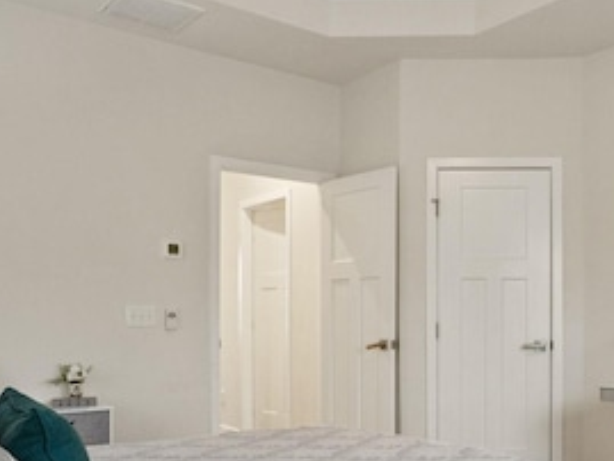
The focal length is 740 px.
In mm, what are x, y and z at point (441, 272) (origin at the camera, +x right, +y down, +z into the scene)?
(837, 258, 4545)

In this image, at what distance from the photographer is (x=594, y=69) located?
14.4ft

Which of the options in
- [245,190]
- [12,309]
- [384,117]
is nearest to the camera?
[12,309]

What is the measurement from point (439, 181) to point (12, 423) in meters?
3.18

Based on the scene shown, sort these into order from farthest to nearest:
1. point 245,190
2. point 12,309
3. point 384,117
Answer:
point 245,190
point 384,117
point 12,309

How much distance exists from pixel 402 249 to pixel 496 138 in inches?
36.0

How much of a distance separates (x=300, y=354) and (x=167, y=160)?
181 cm

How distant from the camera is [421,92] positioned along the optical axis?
186 inches

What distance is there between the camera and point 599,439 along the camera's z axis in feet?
13.4

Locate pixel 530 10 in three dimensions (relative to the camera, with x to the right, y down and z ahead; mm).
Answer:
(1180, -1156, 3903)

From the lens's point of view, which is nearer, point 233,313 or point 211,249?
point 211,249

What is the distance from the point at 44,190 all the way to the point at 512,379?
2.76m

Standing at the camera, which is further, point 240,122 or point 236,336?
point 236,336

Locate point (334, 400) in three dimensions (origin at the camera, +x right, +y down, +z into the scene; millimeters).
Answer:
(187, 1156, 5004)

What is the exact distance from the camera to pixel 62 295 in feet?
13.9

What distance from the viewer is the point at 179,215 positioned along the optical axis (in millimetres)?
4650

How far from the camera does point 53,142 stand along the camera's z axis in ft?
14.2

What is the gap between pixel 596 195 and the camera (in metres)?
4.25

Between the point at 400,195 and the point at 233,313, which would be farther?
the point at 233,313

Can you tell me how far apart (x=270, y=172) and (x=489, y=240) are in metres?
1.49

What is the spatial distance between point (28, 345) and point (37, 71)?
1398 mm

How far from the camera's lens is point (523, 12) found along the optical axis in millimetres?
3939

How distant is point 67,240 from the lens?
430 cm
